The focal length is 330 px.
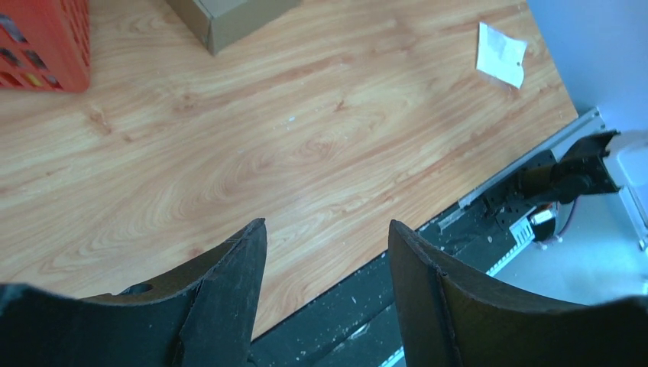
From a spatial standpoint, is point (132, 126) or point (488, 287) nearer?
point (488, 287)

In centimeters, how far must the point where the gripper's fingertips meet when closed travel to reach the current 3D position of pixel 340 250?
28.3

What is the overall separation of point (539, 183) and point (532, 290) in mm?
180

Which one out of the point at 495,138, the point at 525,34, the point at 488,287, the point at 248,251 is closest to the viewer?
the point at 488,287

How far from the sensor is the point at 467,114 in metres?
0.55

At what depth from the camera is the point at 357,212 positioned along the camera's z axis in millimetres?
442

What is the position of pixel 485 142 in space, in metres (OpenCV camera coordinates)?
(0.263, -0.075, 0.556)

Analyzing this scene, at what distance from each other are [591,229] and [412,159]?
0.43m

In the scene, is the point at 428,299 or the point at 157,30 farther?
the point at 157,30

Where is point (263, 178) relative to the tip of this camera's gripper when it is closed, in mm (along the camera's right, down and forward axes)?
(-79, -27, 250)

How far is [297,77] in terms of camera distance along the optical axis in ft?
1.43

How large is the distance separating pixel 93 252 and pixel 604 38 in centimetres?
90.0

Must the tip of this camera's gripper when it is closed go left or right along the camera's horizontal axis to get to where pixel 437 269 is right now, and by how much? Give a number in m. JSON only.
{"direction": "right", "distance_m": 0.031}

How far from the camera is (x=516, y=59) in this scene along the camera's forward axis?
61.4 centimetres

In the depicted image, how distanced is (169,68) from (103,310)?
1.303 ft

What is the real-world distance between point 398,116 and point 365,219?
0.17m

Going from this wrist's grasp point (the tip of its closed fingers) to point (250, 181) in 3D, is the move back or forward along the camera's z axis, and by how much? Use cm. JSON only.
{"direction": "forward", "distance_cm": 24.3}

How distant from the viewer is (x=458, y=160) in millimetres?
526

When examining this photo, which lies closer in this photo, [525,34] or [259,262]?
[259,262]

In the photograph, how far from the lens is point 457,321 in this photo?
0.07 meters

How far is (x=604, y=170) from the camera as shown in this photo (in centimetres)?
42.5

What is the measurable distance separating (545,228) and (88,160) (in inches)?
26.59

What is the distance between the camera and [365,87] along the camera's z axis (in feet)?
1.56

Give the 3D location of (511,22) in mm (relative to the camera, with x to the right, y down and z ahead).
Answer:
(351, -317, 632)

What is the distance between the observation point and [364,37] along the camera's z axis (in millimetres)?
488

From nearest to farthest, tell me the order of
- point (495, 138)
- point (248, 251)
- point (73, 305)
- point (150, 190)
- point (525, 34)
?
1. point (73, 305)
2. point (248, 251)
3. point (150, 190)
4. point (495, 138)
5. point (525, 34)

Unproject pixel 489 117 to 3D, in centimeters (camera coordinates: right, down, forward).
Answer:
(27.6, -12.0, 56.8)
